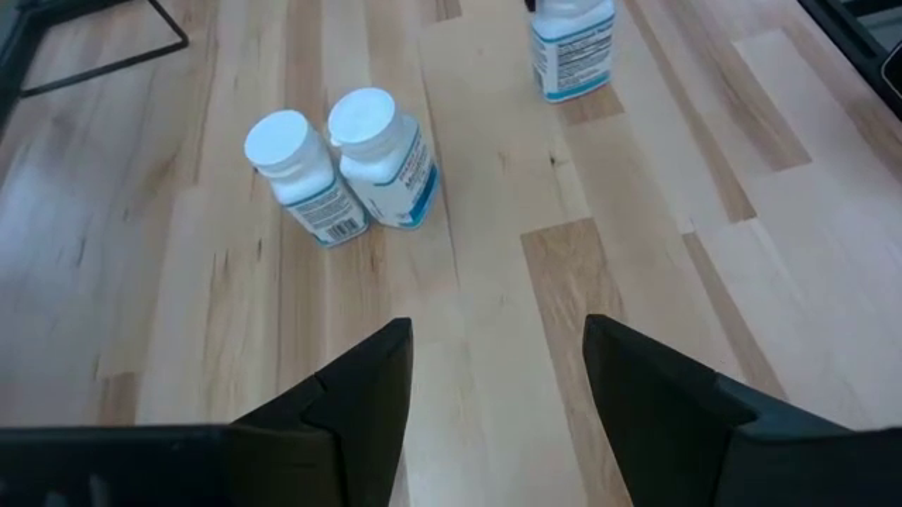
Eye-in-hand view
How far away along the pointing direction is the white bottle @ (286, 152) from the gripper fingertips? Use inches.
About 6.0 inches.
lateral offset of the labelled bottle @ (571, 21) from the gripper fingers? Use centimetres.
5.9 centimetres right, more or less.
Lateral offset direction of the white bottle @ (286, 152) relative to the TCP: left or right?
Left.
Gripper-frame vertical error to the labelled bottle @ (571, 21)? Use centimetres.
You'd move 9.6 centimetres up.
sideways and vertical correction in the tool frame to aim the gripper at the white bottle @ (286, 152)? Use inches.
You'd move 4.0 inches left and 1.0 inches up.
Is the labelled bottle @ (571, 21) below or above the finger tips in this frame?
The labelled bottle @ (571, 21) appears above the finger tips in the frame.
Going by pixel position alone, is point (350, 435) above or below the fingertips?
In the shot, point (350, 435) is below the fingertips.
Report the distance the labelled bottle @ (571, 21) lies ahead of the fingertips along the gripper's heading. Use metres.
About 0.207 metres along the axis.
